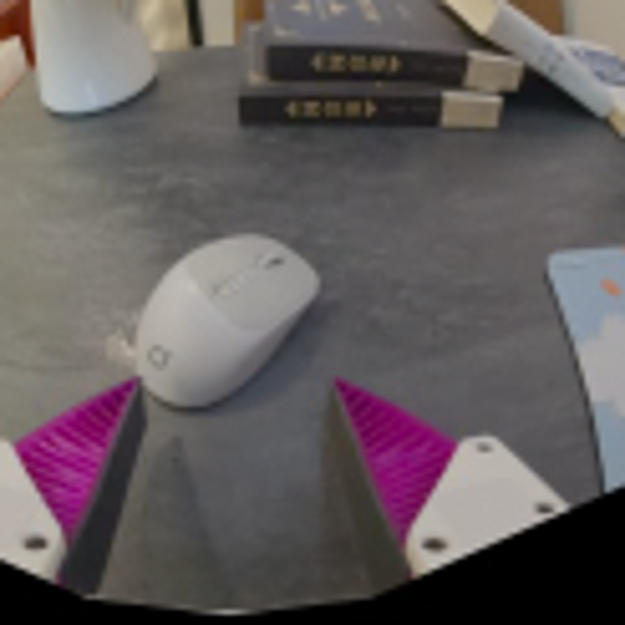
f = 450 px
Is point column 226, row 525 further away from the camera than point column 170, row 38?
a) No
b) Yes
a) No
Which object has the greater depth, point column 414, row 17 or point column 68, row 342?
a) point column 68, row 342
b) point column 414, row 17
b) point column 414, row 17
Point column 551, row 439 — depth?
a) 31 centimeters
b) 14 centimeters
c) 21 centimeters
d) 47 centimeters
c) 21 centimeters
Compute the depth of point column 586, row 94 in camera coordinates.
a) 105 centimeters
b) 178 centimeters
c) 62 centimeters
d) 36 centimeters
d) 36 centimeters
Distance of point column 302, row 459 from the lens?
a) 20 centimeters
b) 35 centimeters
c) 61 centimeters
a) 20 centimeters
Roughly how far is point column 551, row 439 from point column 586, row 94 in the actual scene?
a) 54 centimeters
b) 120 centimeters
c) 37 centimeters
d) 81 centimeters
c) 37 centimeters
